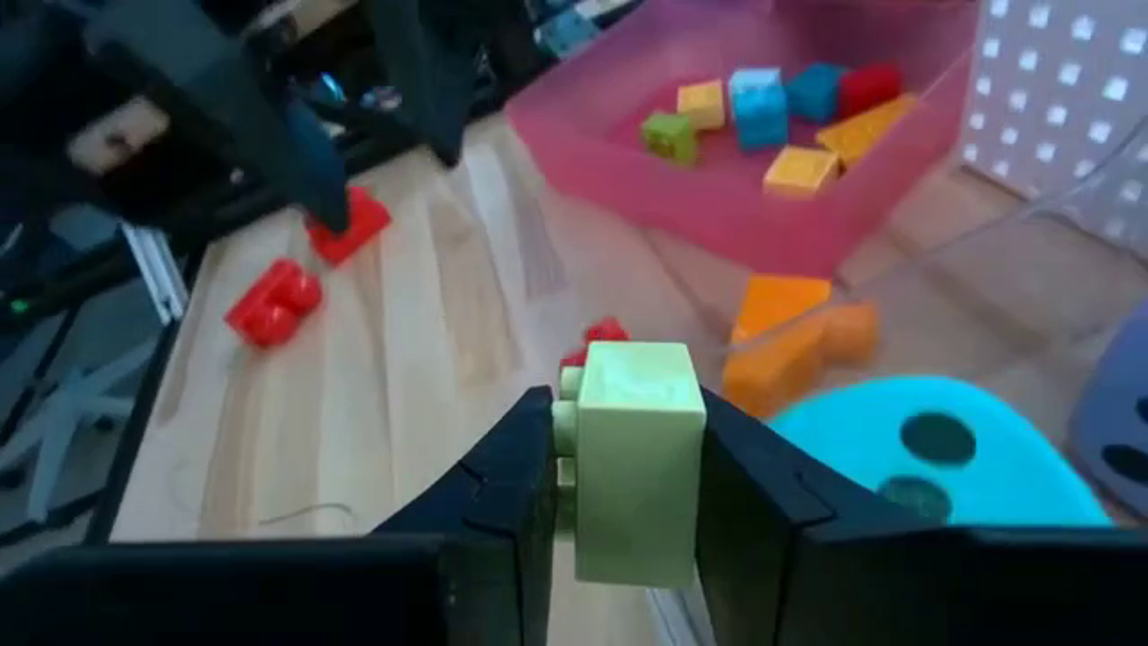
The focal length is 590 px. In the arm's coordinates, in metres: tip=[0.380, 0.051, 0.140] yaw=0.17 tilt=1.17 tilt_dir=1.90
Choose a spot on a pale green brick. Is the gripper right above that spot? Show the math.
Pale green brick: at (635, 456)
Spot straight below the gripper: (629, 420)
Gap right in the image ≈ 0.003 m
Gap up in the image ≈ -0.016 m
Image right, in the arm's axes = (cos(yaw), sin(yaw)) = (cos(0.17), sin(0.17)) = (0.986, 0.169)
Image up, in the arm's axes = (-sin(yaw), cos(yaw)) = (-0.169, 0.986)
Move = gap right × image right + gap up × image up = 0.003 × (0.986, 0.169) + (-0.016) × (-0.169, 0.986) = (0.006, -0.015) m
Target = tip + move = (0.380, 0.051) + (0.006, -0.015) = (0.386, 0.036) m
Distance to move = √(0.006² + (-0.015)²) = 0.016 m
Lined up (within 0.02 m)? 0.016 < 0.02, so yes
